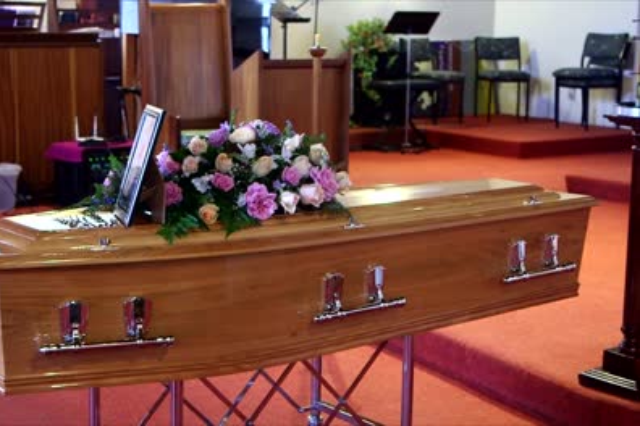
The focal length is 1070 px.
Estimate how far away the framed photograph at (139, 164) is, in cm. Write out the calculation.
Opposite edges: (148, 103), (145, 214)
Actual size ≈ 21.9 cm
Size in pixels = √((148 − 145)² + (214 − 103)²) = 111 px
Depth = focal length × actual size ÷ size in pixels = 1070 × 21.9 ÷ 111 = 211.1 cm
